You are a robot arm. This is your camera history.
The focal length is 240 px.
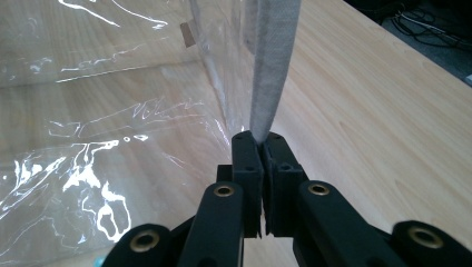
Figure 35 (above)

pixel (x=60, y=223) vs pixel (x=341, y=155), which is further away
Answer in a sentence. Given pixel (x=60, y=223) and pixel (x=341, y=155), the farther one from the lens is pixel (x=341, y=155).
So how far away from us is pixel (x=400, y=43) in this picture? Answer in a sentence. Pixel (x=400, y=43) has a depth from the camera of 33.8 centimetres.
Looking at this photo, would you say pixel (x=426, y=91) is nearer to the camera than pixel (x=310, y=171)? No.
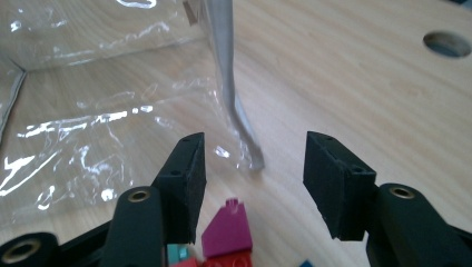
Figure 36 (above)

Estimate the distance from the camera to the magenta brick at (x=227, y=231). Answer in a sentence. The camera sees the magenta brick at (x=227, y=231) at a depth of 16.8 centimetres.
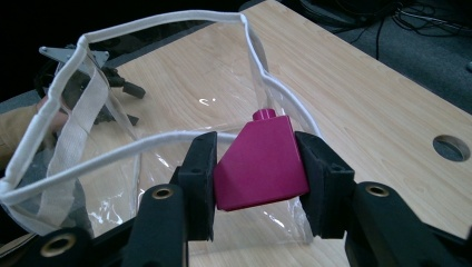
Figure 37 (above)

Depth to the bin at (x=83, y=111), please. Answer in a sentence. The distance from the camera to the bin at (x=83, y=111) comes out to 26.9 centimetres.
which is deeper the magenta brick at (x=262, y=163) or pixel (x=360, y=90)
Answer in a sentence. Between pixel (x=360, y=90) and the magenta brick at (x=262, y=163), the one that lies farther from the camera is pixel (x=360, y=90).
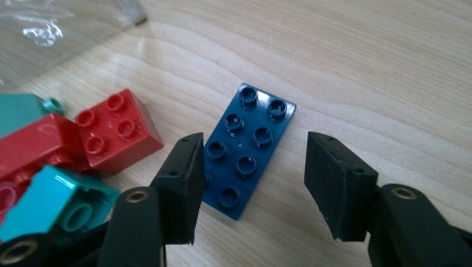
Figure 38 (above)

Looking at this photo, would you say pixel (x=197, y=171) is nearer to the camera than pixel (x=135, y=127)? Yes.
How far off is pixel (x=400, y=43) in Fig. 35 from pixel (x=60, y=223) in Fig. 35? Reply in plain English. Straight-line distance, pixel (x=60, y=223) in Fig. 35 to pixel (x=400, y=43) in Fig. 35: 44.4 centimetres.
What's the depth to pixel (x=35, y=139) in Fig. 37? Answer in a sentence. The range from the camera to pixel (x=35, y=139) in Fig. 37 is 17.5 centimetres.
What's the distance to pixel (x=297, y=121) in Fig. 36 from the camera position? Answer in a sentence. The distance from the camera to pixel (x=297, y=121) in Fig. 36 is 23.4 centimetres.
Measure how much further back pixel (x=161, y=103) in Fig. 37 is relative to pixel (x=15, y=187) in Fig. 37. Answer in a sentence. Relative to the camera, pixel (x=161, y=103) in Fig. 37 is deeper than pixel (x=15, y=187) in Fig. 37 by 32.2 centimetres.
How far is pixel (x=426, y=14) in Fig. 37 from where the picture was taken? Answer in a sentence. The camera depth at pixel (x=426, y=14) in Fig. 37 is 160.2 centimetres.
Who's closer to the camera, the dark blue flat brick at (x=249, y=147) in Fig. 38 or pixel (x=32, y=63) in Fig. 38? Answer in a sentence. Of the dark blue flat brick at (x=249, y=147) in Fig. 38 and pixel (x=32, y=63) in Fig. 38, nearest the camera position is the dark blue flat brick at (x=249, y=147) in Fig. 38.
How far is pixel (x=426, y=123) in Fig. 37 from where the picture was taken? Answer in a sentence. Pixel (x=426, y=123) in Fig. 37 appears at a camera distance of 40.2 centimetres.
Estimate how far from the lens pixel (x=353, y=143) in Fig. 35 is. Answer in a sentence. The picture puts pixel (x=353, y=143) in Fig. 35 at a depth of 24.3 centimetres.
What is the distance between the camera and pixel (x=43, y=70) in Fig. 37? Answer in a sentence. The depth of pixel (x=43, y=70) in Fig. 37 is 42.5 centimetres.
